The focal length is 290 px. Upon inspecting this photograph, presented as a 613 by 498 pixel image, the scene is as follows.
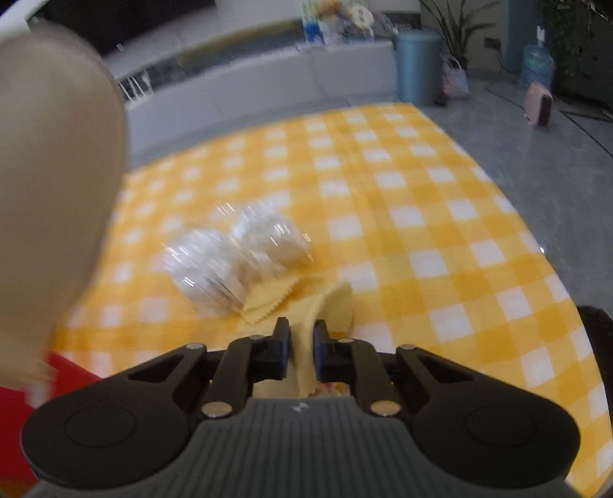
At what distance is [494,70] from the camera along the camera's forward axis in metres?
1.433

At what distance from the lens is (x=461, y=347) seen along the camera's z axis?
175 millimetres

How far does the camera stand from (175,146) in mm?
1407

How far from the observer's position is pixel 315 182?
1.005 ft

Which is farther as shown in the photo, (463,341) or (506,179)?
(506,179)

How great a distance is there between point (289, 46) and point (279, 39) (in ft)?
0.253

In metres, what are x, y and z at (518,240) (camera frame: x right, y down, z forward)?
(0.206, -0.018, 0.216)

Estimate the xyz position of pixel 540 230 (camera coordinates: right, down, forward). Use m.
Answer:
(0.768, -0.093, 0.682)

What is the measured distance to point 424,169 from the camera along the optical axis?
0.960 ft

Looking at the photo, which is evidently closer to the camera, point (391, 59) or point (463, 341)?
point (463, 341)

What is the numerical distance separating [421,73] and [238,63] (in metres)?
0.979

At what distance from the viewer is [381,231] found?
24.9 centimetres

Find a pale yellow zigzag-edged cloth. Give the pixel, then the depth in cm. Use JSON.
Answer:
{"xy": [268, 303], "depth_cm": 19.4}

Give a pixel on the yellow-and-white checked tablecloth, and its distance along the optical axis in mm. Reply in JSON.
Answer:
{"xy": [421, 199], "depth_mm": 266}

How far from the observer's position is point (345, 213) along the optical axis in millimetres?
270

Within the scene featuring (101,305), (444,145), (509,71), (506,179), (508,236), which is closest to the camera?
(508,236)

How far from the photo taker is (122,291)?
0.862ft

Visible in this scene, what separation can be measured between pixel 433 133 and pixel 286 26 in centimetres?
149.7

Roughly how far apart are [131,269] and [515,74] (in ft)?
8.680
